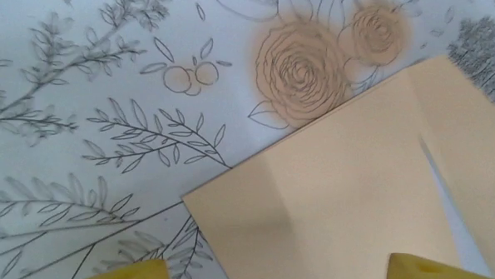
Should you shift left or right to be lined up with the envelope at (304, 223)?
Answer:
right
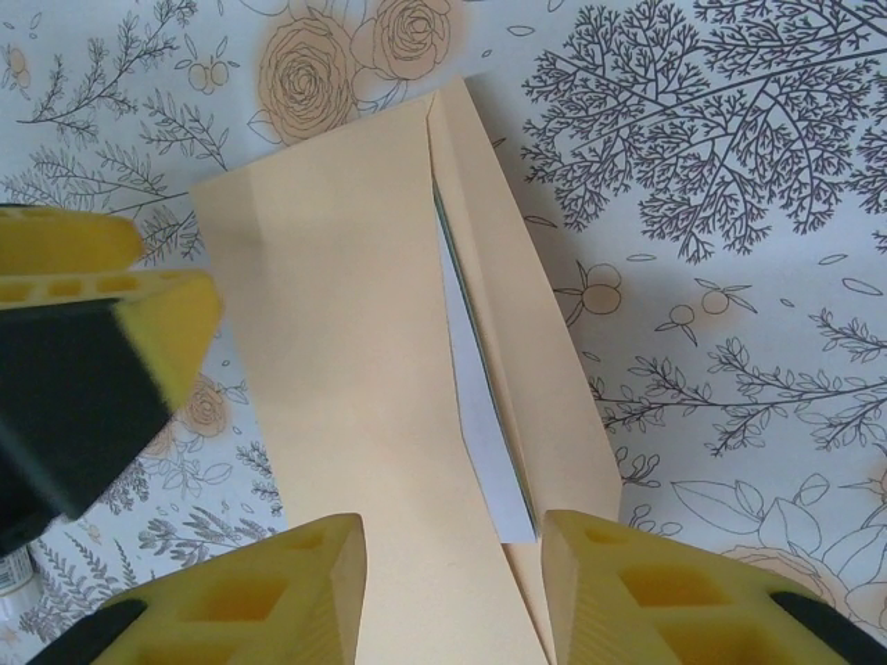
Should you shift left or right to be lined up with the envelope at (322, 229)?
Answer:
left
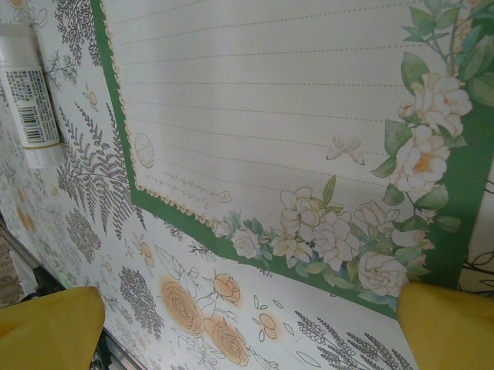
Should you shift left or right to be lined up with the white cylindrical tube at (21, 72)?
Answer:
left
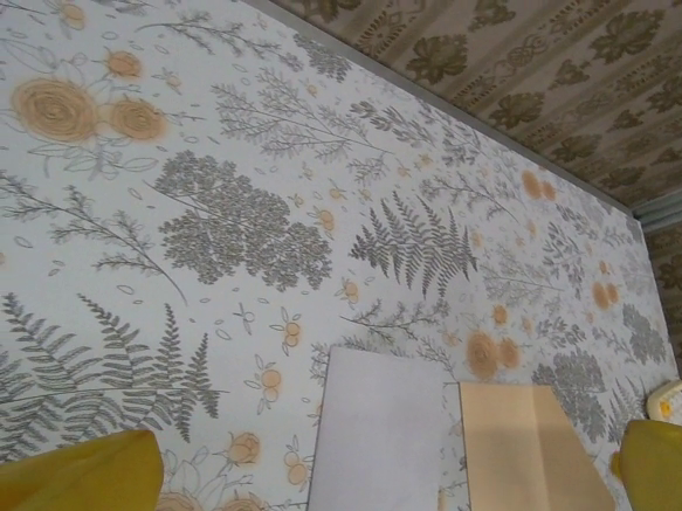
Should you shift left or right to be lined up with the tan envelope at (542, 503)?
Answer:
right
